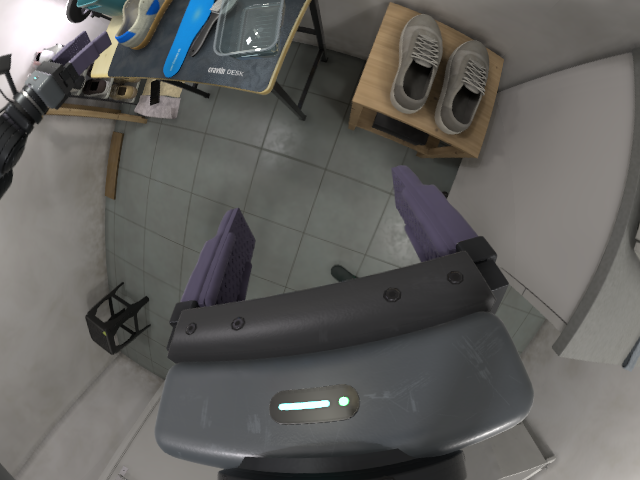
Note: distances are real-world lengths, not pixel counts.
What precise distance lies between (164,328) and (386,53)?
6.372 feet

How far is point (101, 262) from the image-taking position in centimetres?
130.2

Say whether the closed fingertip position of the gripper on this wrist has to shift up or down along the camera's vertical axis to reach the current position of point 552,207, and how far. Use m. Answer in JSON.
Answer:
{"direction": "up", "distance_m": 0.047}

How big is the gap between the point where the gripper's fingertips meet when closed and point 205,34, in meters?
0.50

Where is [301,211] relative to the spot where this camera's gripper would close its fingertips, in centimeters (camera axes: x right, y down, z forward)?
(-8.3, -10.8, 97.3)

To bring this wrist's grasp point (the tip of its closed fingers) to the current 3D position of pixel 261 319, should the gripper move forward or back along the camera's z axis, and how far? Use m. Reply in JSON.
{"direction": "back", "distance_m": 0.087}

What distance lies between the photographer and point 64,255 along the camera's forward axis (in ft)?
3.06

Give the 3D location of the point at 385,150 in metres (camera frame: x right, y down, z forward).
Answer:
(0.284, -0.388, 1.008)

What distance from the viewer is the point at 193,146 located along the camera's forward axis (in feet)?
3.50

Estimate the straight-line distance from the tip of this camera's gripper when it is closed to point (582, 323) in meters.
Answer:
0.44

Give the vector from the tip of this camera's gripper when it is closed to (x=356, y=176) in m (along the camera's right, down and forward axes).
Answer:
(0.160, -0.256, 0.903)

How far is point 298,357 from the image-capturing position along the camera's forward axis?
54mm

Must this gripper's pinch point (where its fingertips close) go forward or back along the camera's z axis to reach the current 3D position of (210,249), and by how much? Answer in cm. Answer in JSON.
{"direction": "back", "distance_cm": 3.4}

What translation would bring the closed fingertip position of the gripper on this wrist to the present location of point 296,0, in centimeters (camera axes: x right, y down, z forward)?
(-4.5, -44.9, 17.5)

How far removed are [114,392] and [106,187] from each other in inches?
65.32

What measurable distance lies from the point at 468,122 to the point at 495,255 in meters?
0.52

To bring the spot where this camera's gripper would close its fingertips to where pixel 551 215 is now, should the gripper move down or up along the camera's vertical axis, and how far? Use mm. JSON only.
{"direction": "up", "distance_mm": 30}

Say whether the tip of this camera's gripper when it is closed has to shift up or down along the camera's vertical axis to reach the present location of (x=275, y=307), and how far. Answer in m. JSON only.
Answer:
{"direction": "down", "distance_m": 0.040}

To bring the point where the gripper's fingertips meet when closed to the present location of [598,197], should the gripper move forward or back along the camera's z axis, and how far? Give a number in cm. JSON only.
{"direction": "forward", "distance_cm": 8.2}

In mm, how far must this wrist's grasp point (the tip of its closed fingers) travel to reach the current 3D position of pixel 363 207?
970
